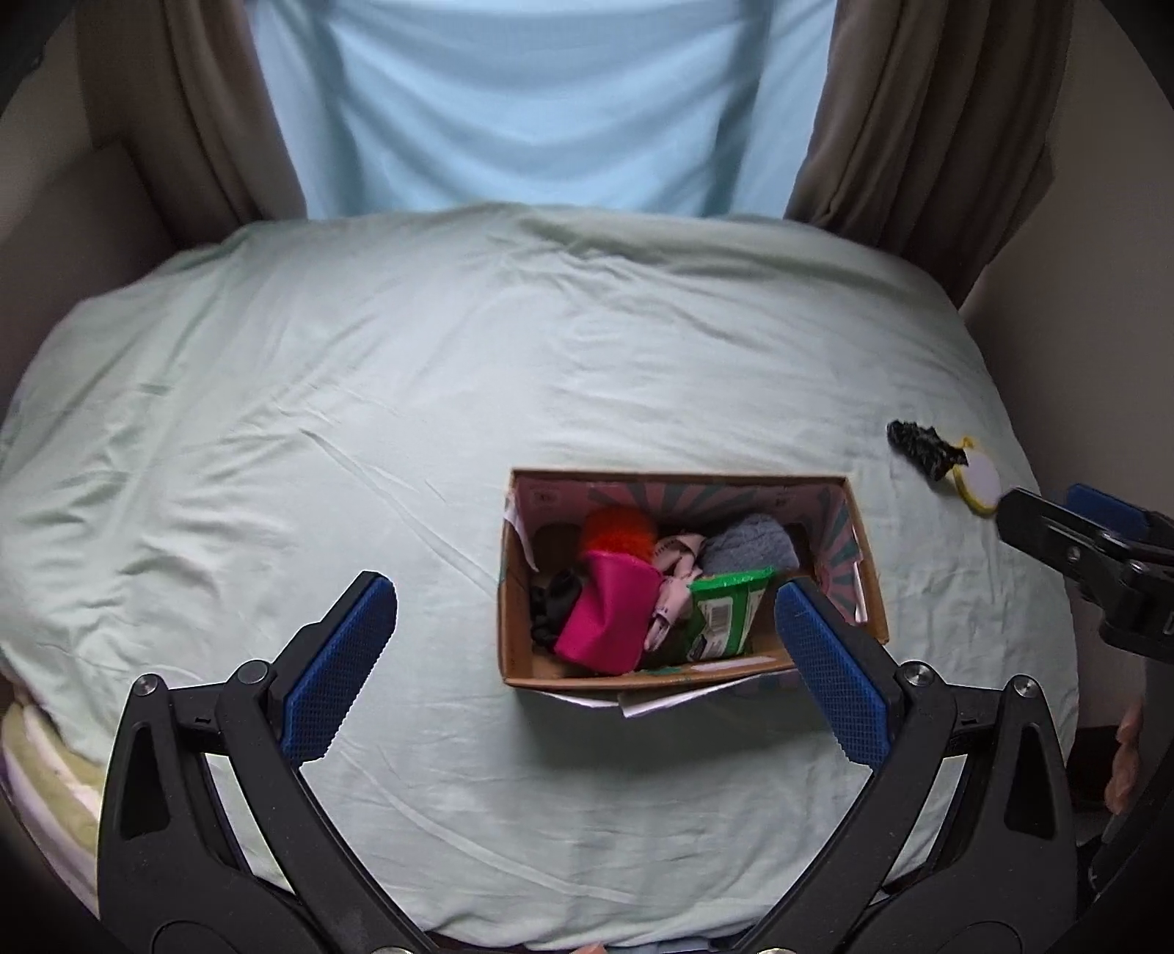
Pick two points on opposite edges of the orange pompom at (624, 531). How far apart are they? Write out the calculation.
Real span: about 6.6 cm
Edges: (583, 525), (657, 537)
Apparent span = sqrt((657 - 583)^2 + (537 - 525)^2) = 75 px
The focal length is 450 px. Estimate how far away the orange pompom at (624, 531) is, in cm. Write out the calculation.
Depth = focal length * real span / apparent span = 450 * 6.6 / 75 = 39.6 cm
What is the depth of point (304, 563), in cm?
38.6
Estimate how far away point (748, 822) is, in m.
0.291
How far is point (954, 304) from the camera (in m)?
0.776
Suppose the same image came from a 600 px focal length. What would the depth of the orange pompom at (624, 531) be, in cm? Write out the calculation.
Depth = focal length * real span / apparent span = 600 * 6.6 / 75 = 52.8 cm
